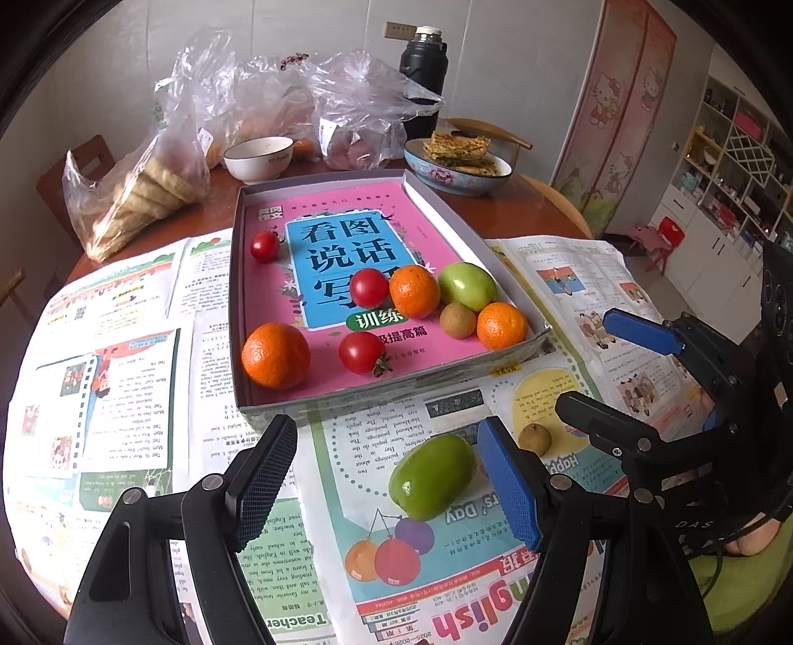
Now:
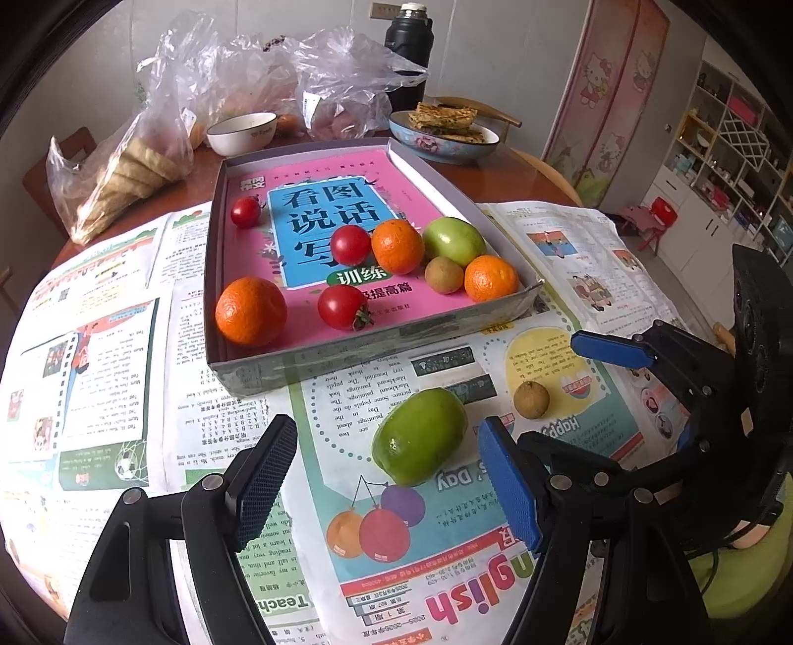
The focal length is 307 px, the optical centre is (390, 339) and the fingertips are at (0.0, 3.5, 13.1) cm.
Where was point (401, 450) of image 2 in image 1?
[414, 486]
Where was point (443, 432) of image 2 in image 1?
[453, 472]
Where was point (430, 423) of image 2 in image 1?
[442, 462]
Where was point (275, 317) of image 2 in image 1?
[300, 363]
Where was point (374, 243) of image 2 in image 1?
[392, 289]
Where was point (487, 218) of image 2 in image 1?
[498, 256]
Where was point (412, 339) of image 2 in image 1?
[426, 383]
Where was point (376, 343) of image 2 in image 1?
[394, 390]
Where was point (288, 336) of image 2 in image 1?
[311, 379]
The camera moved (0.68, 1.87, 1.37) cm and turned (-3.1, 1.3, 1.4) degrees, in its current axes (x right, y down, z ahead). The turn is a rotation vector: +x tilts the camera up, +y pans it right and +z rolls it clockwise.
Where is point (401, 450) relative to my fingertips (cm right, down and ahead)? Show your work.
In image 1: (414, 486)
Lens distortion: too large to triangulate
Depth: about 12.8 cm
Right of the camera: about 0.5 cm
Down from the camera: about 4.8 cm
From the fingertips = (right, down, depth) - fingertips = (0.5, 4.8, 12.8) - (0.0, 3.5, 13.1) = (0.5, 1.3, -0.3) cm
Would the fingertips close on that exact spot? maybe
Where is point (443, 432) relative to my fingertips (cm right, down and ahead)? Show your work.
In image 1: (453, 472)
Lens distortion: too large to triangulate
Depth: about 13.1 cm
Right of the camera: about 2.4 cm
Down from the camera: about 4.2 cm
From the fingertips = (right, down, depth) - fingertips = (2.4, 4.2, 13.1) - (0.0, 3.5, 13.1) = (2.4, 0.7, 0.0) cm
Would the fingertips close on that exact spot? maybe
